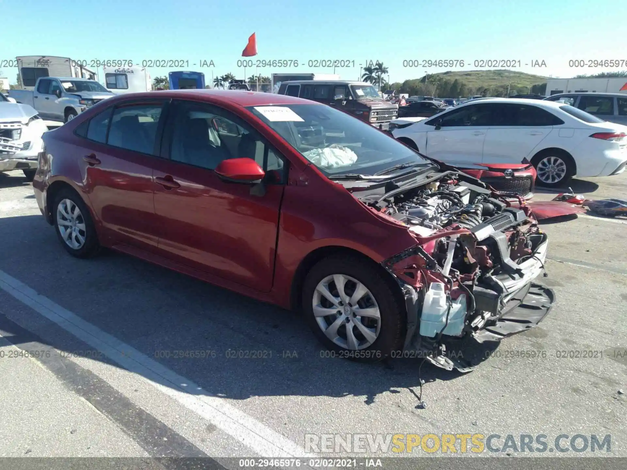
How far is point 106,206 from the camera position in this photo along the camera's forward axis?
4.61 metres

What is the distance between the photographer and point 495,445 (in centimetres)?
263

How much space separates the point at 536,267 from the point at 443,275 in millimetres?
1098

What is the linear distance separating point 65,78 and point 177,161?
16.6 m

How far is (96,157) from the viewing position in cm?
465

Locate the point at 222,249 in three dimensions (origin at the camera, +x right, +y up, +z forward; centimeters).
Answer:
(-71, -11, 377)

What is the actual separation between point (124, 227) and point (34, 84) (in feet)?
75.9

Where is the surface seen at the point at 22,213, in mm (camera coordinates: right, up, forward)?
(-4170, 311, 6918)

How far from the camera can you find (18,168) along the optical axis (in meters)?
8.21

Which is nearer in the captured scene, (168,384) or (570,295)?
(168,384)

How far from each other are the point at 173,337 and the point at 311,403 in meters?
1.29

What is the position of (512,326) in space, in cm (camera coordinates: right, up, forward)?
(140, -64, 339)

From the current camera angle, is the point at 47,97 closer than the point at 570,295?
No

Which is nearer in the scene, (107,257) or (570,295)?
(570,295)

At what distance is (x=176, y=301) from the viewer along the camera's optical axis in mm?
4234

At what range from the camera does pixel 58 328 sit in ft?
12.3

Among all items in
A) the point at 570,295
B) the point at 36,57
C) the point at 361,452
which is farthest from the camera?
the point at 36,57

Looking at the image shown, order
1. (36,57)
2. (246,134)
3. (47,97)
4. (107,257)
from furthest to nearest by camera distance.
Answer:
(36,57), (47,97), (107,257), (246,134)

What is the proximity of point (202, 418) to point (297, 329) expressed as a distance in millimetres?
1177

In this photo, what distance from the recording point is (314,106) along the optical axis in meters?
4.47

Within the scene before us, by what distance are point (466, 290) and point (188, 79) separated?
28.3 m

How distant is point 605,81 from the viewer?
109ft

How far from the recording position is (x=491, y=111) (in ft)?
30.6
